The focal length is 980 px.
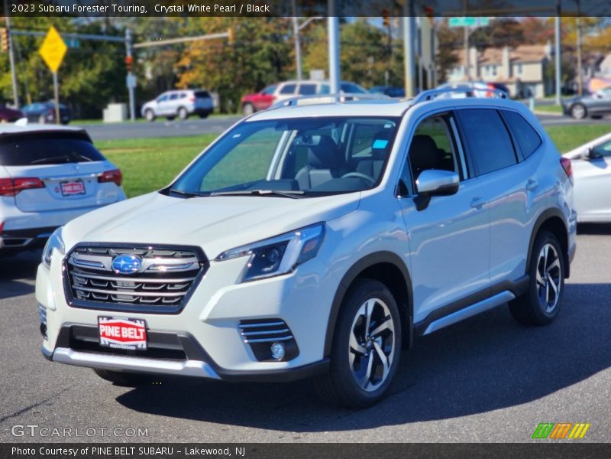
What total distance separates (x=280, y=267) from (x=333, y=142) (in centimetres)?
161

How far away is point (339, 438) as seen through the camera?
5.16m

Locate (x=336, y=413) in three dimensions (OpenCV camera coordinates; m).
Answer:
(0.18, 1.05, 5.59)

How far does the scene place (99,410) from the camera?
5812mm

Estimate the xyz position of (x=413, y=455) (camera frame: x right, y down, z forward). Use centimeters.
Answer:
(54, 113, 491)

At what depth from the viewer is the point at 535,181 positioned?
7477 millimetres

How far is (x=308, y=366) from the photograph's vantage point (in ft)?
16.9

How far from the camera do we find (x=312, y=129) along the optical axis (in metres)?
6.67

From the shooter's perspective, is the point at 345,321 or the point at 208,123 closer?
the point at 345,321

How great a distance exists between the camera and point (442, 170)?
6.16m

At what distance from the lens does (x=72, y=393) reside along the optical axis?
620 centimetres

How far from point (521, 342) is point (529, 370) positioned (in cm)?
85

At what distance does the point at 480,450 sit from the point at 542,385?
4.29 ft

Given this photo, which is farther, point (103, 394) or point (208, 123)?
point (208, 123)

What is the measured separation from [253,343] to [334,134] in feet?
6.30

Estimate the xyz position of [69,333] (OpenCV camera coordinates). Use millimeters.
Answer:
(-1303, 572, 5418)

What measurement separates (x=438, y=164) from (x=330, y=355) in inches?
78.3

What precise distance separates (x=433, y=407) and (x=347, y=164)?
1.63 m

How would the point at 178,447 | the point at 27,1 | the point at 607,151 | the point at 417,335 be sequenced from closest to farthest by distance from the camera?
the point at 178,447, the point at 417,335, the point at 607,151, the point at 27,1

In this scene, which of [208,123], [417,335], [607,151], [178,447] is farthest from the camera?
[208,123]

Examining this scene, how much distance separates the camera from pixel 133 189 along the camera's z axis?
18406mm

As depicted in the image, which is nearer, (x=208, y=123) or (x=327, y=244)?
(x=327, y=244)

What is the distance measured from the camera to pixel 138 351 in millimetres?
5219
